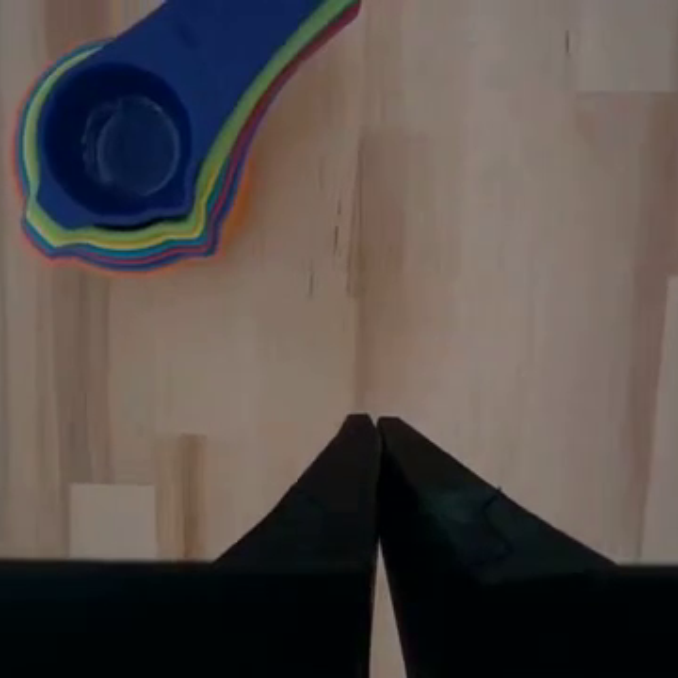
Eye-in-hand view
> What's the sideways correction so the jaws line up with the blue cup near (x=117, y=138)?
8.5 cm left
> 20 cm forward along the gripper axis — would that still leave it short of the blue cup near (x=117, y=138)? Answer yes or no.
no
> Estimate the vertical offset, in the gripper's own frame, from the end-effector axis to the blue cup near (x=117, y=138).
5.1 cm up
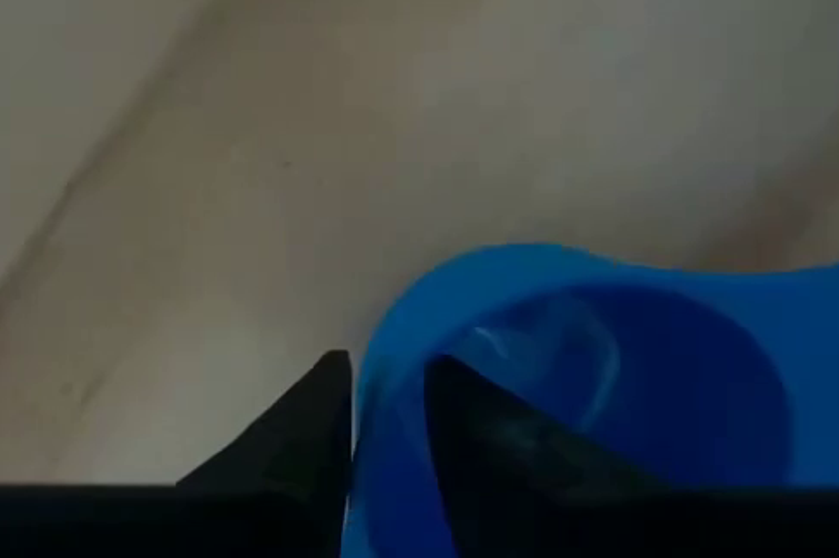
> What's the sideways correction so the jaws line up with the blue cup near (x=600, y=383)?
5.3 cm right
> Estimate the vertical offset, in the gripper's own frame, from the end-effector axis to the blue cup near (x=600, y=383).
1.4 cm down
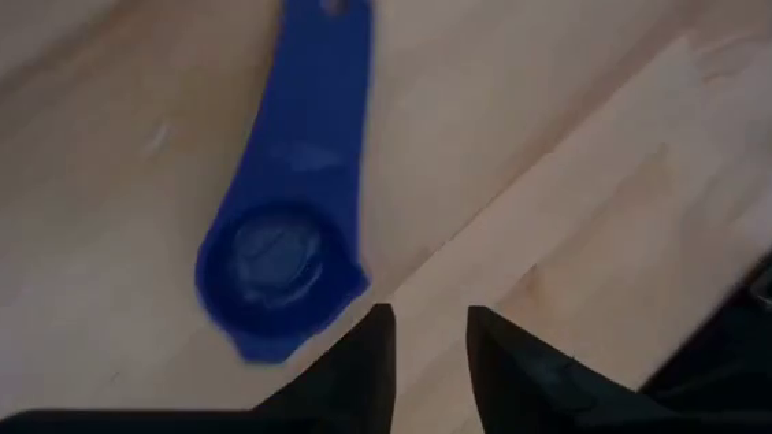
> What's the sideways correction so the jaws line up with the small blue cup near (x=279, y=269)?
5.4 cm left
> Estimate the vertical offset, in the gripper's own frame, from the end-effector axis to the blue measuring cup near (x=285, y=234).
0.6 cm up
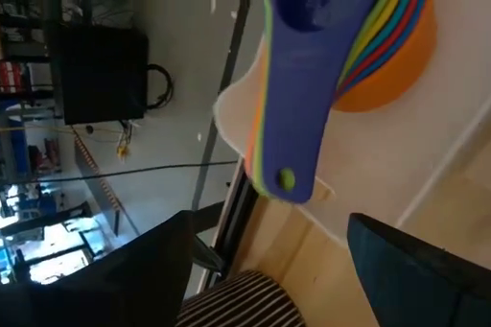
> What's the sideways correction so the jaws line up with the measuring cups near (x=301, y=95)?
1.2 cm right
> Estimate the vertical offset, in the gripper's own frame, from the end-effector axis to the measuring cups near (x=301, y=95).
4.2 cm up
